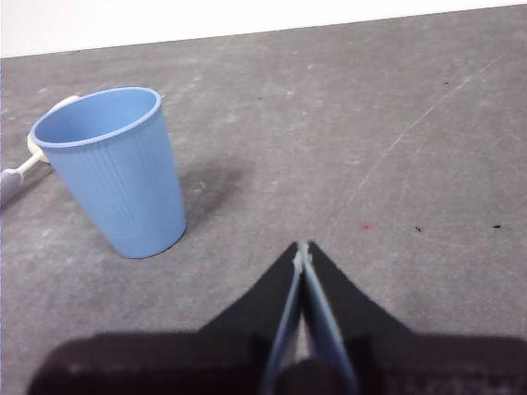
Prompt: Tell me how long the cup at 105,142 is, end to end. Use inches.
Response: About 4.8 inches.

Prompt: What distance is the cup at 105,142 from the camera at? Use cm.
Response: About 25.0 centimetres.

